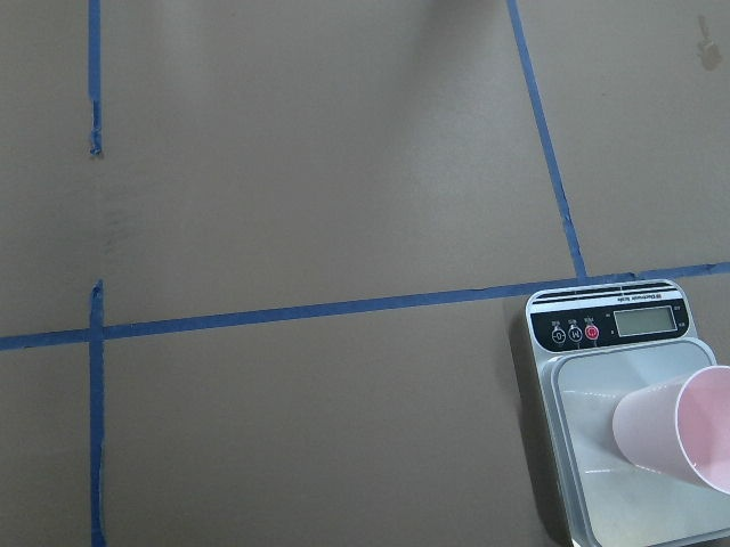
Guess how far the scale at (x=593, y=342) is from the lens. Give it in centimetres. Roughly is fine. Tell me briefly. Maybe 43 cm.
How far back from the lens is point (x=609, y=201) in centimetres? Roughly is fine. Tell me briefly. Maybe 49 cm.
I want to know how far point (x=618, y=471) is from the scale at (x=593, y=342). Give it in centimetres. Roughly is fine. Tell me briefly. ~10 cm
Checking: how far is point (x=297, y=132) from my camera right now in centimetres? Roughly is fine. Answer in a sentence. The camera is 47 cm from point (x=297, y=132).
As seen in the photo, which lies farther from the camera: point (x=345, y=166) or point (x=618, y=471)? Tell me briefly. Point (x=345, y=166), I'd say.
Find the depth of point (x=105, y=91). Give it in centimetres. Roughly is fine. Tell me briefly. Roughly 45 cm.
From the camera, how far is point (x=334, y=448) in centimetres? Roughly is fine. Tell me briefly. About 40 cm.
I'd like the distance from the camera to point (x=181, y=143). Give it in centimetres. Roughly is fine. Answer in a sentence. Its depth is about 45 cm.
